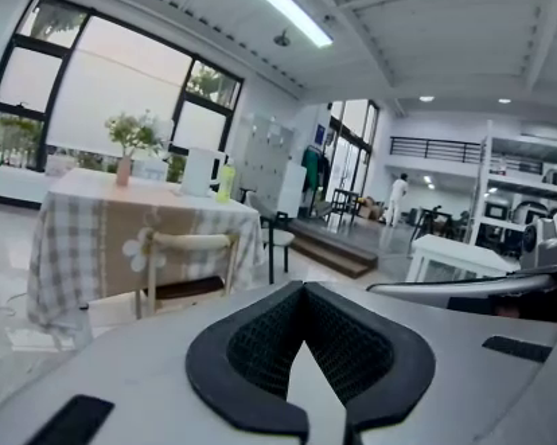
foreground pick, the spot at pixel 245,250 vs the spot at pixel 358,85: the spot at pixel 245,250
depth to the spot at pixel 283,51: 2.39 m
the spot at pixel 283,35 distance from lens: 1.64 m
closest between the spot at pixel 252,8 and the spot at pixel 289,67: the spot at pixel 252,8
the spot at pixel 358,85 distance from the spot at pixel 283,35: 1.68 m
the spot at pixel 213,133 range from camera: 3.09 m
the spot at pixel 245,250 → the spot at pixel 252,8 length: 2.69 m
